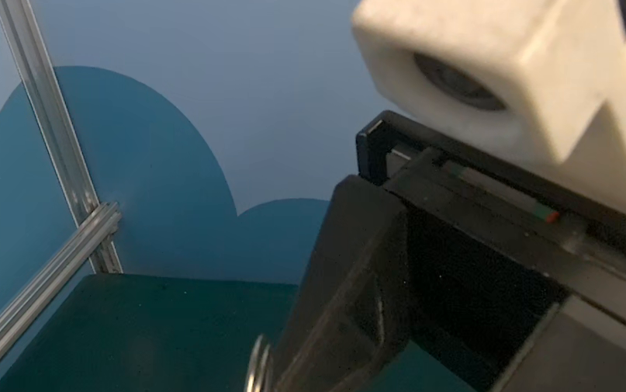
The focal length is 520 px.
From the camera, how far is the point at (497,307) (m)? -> 0.148 m.
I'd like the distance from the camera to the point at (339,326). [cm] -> 14.7 cm.
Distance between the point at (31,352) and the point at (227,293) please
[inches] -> 10.8 in.
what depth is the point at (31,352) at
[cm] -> 67.7 cm.
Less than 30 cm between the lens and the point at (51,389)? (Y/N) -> N.
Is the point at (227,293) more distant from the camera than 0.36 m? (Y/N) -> Y.
